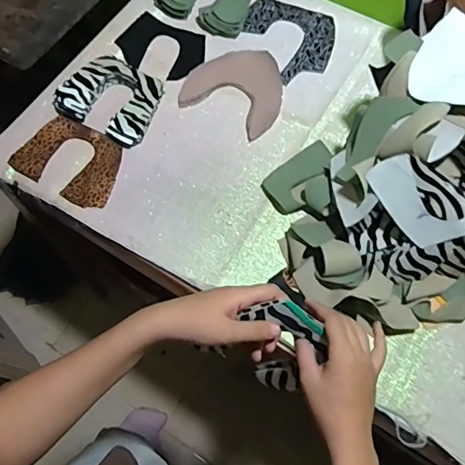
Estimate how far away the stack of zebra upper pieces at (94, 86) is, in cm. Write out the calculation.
Edges: (55, 90), (144, 135)
Actual span ~ 16.7 cm
Span in the image = sqrt((144 - 55)**2 + (135 - 90)**2) = 100 px
Focal length ~ 460 px
Depth = focal length * actual span / span in the image = 460 * 16.7 / 100 = 76.8 cm
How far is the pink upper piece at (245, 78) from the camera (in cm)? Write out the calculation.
Edges: (177, 95), (282, 95)
Actual span ~ 17.8 cm
Span in the image = 282 - 177 = 105 px
Depth = focal length * actual span / span in the image = 460 * 17.8 / 105 = 78.0 cm
